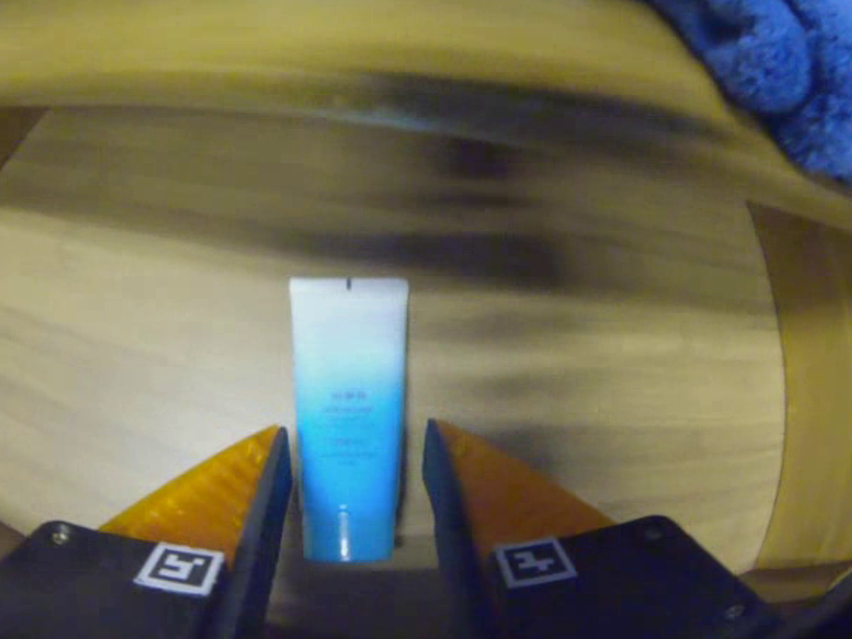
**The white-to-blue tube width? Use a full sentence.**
Edge to edge, the white-to-blue tube spans 0.033 meters.

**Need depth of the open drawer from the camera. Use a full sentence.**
As far as I can tell, the open drawer is 0.164 meters from the camera.

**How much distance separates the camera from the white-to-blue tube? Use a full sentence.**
The scene depth at the white-to-blue tube is 0.130 meters.

